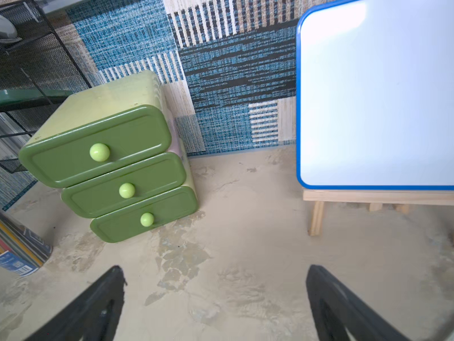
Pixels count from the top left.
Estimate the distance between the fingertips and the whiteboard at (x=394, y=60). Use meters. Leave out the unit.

0.281

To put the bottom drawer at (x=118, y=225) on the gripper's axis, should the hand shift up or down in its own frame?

down

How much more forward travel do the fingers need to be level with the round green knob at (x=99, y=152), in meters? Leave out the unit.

0.183

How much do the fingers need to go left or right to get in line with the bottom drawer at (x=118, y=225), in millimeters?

left 192

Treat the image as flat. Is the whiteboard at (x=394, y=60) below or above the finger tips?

above

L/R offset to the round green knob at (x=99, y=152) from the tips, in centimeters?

left 16.4

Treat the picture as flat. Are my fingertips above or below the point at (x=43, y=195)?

below

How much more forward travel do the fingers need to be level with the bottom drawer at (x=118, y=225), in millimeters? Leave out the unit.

222

